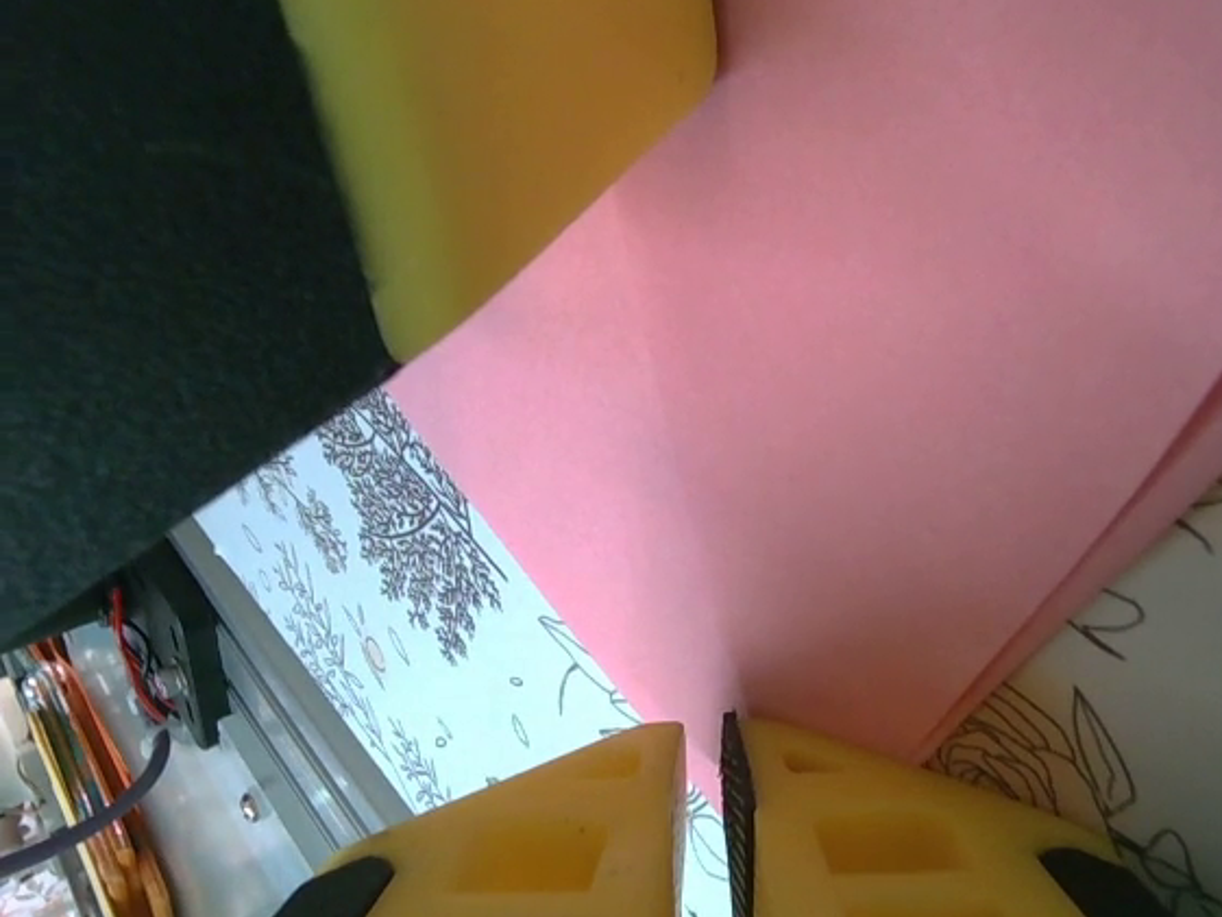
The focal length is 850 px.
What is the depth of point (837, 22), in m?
0.06
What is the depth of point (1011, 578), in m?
0.06
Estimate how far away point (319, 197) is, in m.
0.04
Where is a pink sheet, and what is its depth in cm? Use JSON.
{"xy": [824, 395], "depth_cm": 7.2}
